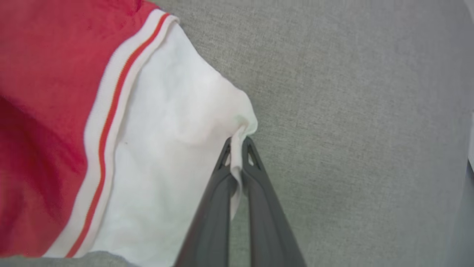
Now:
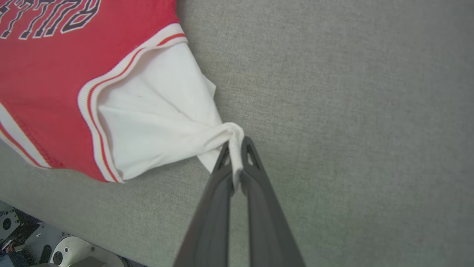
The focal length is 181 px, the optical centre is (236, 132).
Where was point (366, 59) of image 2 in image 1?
[343, 211]
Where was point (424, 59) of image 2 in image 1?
[391, 210]
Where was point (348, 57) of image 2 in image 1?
[327, 209]
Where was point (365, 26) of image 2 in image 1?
[350, 175]
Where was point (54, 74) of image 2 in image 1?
out of view
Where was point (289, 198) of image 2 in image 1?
out of view
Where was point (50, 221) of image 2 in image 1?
out of view
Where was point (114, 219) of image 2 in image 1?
out of view
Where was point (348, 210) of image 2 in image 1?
out of view
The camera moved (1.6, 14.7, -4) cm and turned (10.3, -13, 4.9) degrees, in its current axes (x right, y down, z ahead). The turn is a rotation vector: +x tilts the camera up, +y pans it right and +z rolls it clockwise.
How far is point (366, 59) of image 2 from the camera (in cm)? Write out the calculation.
In image 1: (343, 211)
Lens distortion: small
Corrected for the turn = (343, 211) rotated by (-10.3, 13, -4.9) degrees = (437, 261)
Shift in y = 261 - 59 = 202 px
Pixels from centre = 261 - 132 = 129 px
Depth = (focal length * move down - pixels from centre * move ahead) / shift = (181 * 14.7 - 129 * (-4)) / 202 = (2660.7 - (-516)) / 202 = 3176.7 / 202 = 15.7 cm
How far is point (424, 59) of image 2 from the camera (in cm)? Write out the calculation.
In image 1: (391, 210)
Lens distortion: too large to triangulate
Depth by eye ~ 15.1 cm
